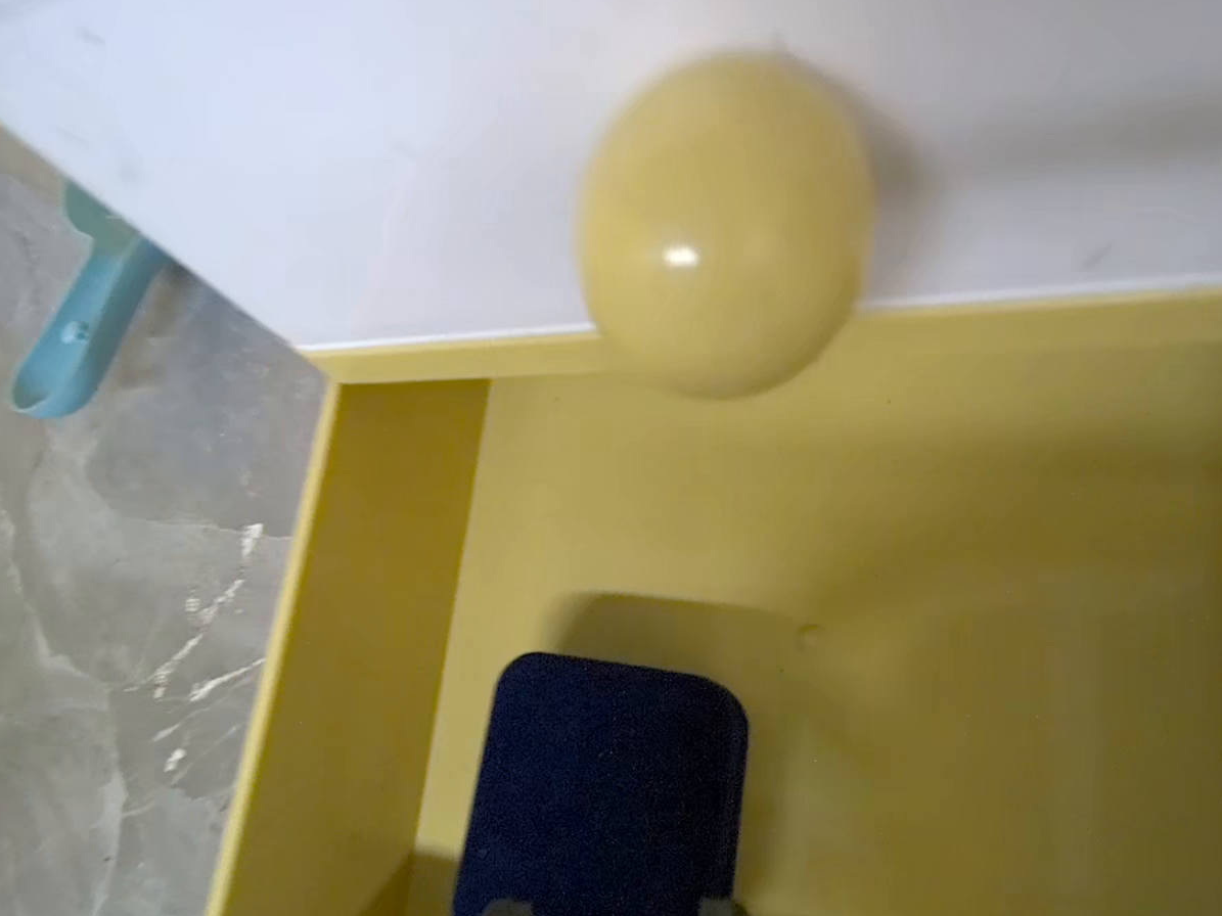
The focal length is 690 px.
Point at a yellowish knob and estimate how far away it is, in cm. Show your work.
Location: (726, 190)
Edges: (579, 225), (872, 225)
Size in the image = 872 − 579 = 293 px
Real size ≈ 2.6 cm
Distance from the camera = focal length × real size / size in the image = 690 × 2.6 / 293 = 6.1 cm
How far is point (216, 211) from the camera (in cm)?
9.5
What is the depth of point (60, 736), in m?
0.240
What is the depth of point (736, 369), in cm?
6.4
